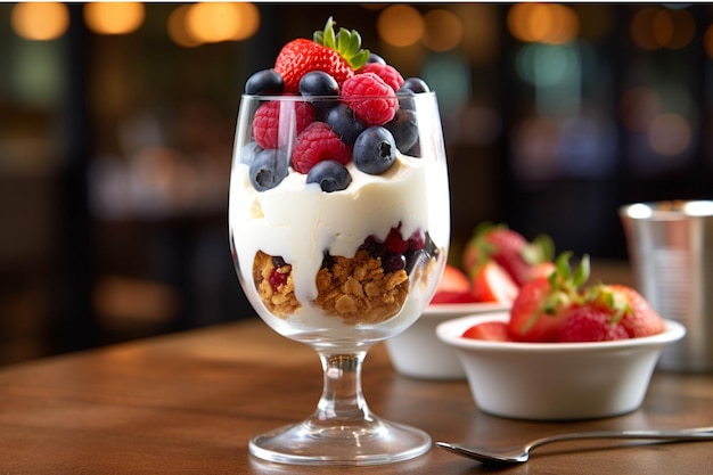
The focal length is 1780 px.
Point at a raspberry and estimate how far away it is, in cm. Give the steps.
Pixel: (279, 122)
Endpoints: (253, 134), (311, 107)
Size in pixels = √((311 - 253)² + (134 - 107)²) = 64 px
Physical size ≈ 2.4 cm
Depth = focal length × physical size / size in pixels = 1780 × 2.4 / 64 = 66.8 cm
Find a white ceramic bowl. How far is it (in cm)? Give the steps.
Pixel: (557, 374)
Endpoints: (464, 367), (650, 376)
Size in pixels = √((650 - 464)² + (376 - 367)²) = 186 px
Physical size ≈ 7.7 cm
Depth = focal length × physical size / size in pixels = 1780 × 7.7 / 186 = 73.7 cm
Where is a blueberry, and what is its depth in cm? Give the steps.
Pixel: (375, 150)
Endpoints: (367, 172), (382, 127)
Size in pixels = √((382 - 367)² + (172 - 127)²) = 47 px
Physical size ≈ 1.7 cm
Depth = focal length × physical size / size in pixels = 1780 × 1.7 / 47 = 64.4 cm
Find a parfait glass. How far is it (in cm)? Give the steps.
Pixel: (337, 252)
Endpoints: (337, 98), (344, 464)
Size in pixels = √((344 - 337)² + (464 - 98)²) = 366 px
Physical size ≈ 13.6 cm
Depth = focal length × physical size / size in pixels = 1780 × 13.6 / 366 = 66.1 cm
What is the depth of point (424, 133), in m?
0.67
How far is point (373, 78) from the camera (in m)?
0.66
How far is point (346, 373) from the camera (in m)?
0.70
